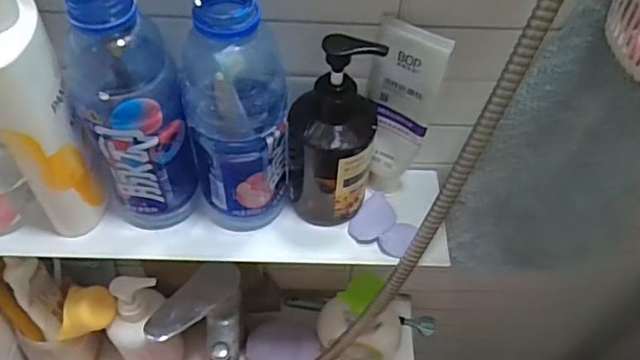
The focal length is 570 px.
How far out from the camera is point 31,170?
0.401m

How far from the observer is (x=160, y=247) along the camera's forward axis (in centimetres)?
47.6

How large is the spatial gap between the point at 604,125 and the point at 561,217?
0.109m

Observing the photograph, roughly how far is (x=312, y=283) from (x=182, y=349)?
0.173 m

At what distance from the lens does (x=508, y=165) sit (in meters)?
0.493

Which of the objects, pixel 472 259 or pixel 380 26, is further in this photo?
pixel 472 259

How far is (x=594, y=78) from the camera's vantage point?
1.340 ft

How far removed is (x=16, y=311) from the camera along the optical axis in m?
0.568

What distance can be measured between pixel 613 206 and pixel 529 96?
0.132m

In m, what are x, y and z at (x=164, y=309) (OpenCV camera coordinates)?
(-0.148, 0.123, 0.540)

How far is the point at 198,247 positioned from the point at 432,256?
196 millimetres

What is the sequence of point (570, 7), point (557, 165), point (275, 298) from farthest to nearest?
point (275, 298) > point (557, 165) > point (570, 7)

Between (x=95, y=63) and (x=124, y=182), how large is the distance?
9.2cm

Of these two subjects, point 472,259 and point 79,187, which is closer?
point 79,187

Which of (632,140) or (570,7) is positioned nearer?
(570,7)

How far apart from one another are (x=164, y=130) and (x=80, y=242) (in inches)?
5.74

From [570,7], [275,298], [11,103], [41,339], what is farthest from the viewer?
[275,298]

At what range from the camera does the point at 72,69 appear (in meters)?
0.376

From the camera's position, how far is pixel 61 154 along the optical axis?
405 mm

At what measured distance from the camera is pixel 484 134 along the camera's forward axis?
0.368m

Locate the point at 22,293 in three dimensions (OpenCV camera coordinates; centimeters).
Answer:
(-28.5, 10.9, 54.7)

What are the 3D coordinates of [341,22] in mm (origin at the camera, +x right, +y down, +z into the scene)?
(15, -113, 409)

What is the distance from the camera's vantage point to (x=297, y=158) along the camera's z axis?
44.4 cm
